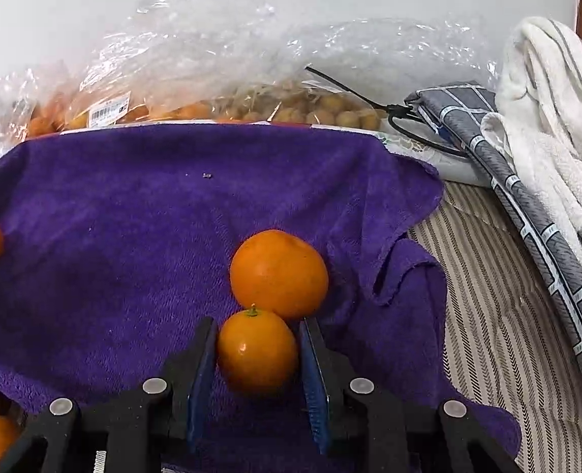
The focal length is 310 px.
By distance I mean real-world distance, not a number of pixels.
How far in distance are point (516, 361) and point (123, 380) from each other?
20.2cm

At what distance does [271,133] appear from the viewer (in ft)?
0.701

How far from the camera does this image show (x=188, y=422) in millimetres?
64

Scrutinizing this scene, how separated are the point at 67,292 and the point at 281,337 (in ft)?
0.431

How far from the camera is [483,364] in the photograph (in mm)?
131

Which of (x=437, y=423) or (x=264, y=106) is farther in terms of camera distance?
(x=264, y=106)

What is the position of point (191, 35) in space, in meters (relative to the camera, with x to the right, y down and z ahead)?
(-0.097, -0.212, 0.267)

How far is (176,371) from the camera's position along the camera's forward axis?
0.266 ft

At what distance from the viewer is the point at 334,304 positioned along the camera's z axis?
145mm

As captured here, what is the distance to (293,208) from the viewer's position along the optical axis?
19.1 cm

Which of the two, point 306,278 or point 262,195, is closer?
point 306,278

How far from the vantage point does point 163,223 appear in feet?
0.613

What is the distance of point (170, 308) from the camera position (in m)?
0.143

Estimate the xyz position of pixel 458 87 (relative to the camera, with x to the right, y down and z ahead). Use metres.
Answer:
(0.165, -0.143, 0.248)

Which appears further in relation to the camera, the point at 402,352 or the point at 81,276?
the point at 81,276

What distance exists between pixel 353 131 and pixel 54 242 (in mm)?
224

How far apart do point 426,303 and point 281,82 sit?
233mm
